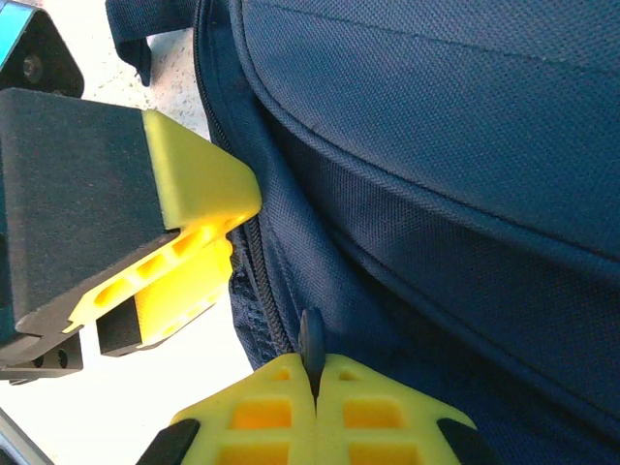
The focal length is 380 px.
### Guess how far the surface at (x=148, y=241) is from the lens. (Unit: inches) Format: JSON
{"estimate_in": 3.4}

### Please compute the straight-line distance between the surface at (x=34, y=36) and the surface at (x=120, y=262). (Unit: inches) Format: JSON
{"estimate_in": 4.4}

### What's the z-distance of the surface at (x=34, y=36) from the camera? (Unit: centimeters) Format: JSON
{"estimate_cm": 13.8}

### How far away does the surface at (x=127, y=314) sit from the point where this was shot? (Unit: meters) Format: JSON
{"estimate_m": 0.151}

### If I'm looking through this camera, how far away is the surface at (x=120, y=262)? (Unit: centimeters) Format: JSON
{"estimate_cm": 8.4}

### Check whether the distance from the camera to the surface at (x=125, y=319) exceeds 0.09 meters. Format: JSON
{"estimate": true}

